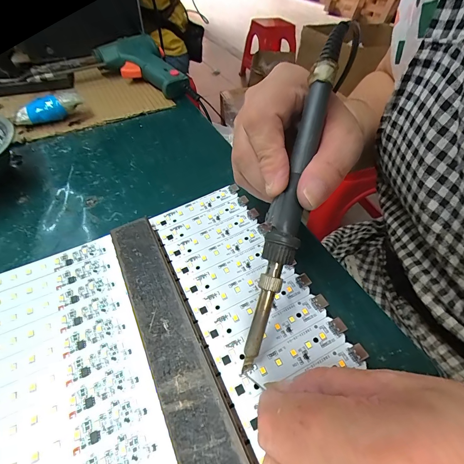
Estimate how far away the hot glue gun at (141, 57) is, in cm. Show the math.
Edges: (96, 47), (185, 92)
Physical span ≈ 14.0 cm
Span in the image = √((185 − 96)² + (92 − 47)²) = 100 px
Focal length ≈ 290 px
Depth = focal length × physical span / span in the image = 290 × 14.0 / 100 = 40.6 cm
